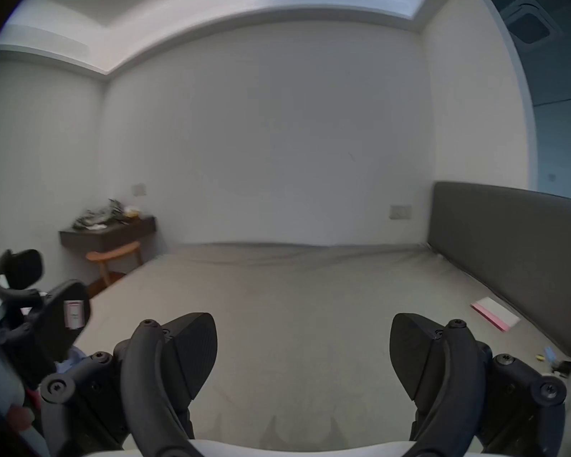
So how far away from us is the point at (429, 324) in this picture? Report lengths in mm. 66 millimetres
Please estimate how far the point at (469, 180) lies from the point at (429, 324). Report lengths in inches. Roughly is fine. 52 inches
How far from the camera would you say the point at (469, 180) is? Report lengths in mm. 837 millimetres
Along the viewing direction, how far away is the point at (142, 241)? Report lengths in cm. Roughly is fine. 165 centimetres
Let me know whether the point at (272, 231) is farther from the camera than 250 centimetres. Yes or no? no
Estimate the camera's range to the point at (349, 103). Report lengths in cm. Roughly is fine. 119 centimetres
